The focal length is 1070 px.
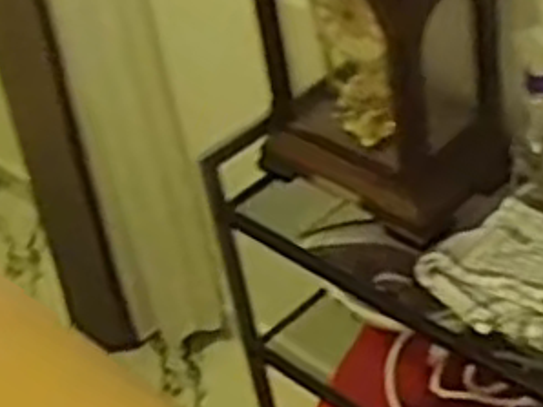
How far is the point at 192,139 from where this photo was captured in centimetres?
162.1

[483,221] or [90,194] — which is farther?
[90,194]

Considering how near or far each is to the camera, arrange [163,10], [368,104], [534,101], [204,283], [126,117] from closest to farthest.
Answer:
[534,101], [368,104], [163,10], [126,117], [204,283]

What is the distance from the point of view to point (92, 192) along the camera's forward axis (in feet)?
5.60

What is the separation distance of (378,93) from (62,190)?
821 mm

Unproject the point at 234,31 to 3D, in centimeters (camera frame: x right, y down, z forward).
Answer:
(-5.0, -23.1, 145.2)

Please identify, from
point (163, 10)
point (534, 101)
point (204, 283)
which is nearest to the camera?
point (534, 101)

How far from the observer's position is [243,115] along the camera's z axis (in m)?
1.56

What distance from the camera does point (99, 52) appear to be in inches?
60.92

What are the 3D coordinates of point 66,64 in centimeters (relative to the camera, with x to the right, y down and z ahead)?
(-29.3, -19.9, 157.5)

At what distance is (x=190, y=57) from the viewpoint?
1.52 m

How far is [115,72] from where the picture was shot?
5.131ft

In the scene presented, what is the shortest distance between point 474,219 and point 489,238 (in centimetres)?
4.4

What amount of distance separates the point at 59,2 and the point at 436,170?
72.1 cm

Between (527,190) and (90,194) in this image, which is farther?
(90,194)

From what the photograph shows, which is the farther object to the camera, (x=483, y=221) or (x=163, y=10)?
(x=163, y=10)

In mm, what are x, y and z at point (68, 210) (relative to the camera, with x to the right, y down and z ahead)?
(-317, 11, 1728)

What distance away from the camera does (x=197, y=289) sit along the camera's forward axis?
1.79 metres

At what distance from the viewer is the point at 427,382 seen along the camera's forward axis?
3.671ft

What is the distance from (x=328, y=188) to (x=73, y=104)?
65.5cm

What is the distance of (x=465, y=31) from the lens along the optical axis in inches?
39.05

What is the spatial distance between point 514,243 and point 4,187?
1557 millimetres

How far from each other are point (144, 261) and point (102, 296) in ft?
0.34
